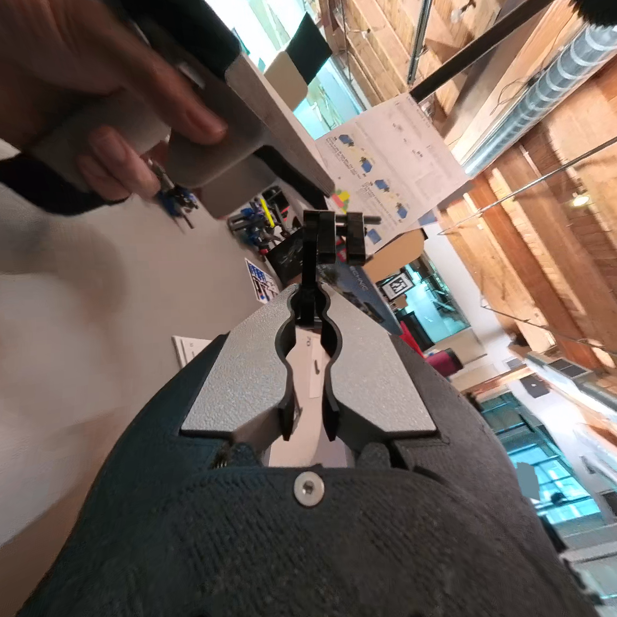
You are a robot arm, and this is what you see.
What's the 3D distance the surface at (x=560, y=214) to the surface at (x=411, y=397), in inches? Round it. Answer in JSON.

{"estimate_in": 202}

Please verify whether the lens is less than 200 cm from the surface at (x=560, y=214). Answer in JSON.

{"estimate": false}

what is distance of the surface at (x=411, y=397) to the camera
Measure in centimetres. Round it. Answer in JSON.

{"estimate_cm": 7}

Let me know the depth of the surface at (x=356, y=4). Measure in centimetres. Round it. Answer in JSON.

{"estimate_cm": 472}

